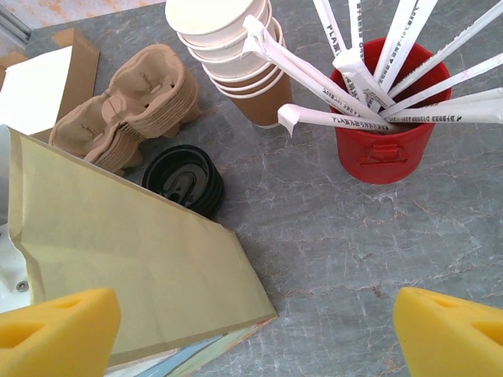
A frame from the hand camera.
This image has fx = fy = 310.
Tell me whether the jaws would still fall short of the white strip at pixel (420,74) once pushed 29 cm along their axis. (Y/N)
N
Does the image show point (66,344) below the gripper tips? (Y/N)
Y.
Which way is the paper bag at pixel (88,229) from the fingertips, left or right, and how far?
It comes to 7.8 cm to the left.
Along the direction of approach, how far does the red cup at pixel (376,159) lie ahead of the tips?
Around 18.5 cm to go.
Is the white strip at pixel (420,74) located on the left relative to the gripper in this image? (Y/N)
N
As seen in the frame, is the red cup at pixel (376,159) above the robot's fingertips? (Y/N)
Y.
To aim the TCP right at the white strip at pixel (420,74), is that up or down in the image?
The answer is up.
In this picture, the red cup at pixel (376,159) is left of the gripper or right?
That's right.
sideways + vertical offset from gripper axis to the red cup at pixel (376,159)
It's 10.7 cm to the right and 2.5 cm down in the gripper's frame.
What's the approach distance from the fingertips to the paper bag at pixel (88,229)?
5.0 cm along the approach axis.
